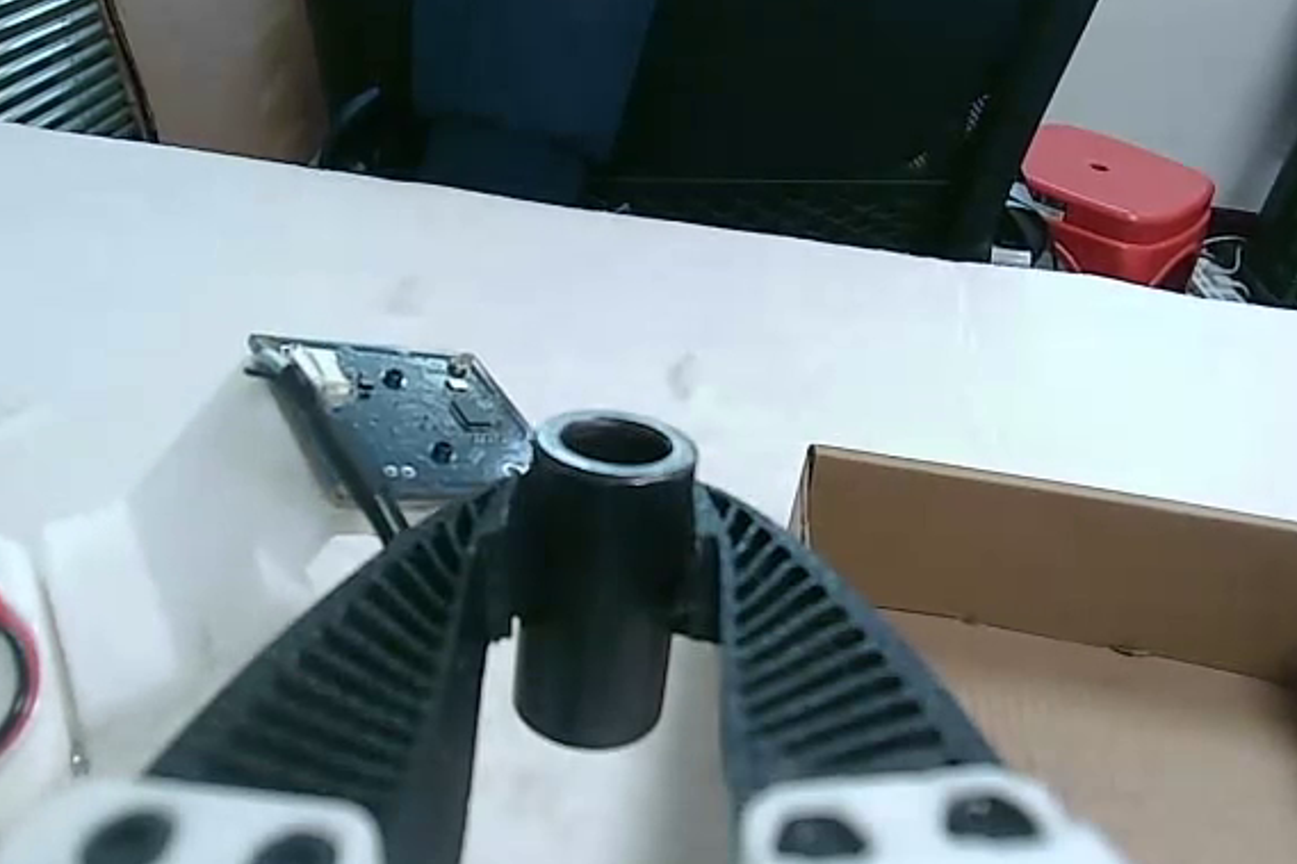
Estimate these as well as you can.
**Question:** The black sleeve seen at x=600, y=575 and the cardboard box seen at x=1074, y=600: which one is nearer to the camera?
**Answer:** black sleeve

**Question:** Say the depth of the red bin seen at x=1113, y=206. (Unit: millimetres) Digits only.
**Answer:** 1811

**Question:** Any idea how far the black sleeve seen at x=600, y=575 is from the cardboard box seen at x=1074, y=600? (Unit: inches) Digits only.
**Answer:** 8.8

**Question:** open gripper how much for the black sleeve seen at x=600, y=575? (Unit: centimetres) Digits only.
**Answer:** 2.1

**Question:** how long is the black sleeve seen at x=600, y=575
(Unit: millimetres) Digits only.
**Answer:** 41

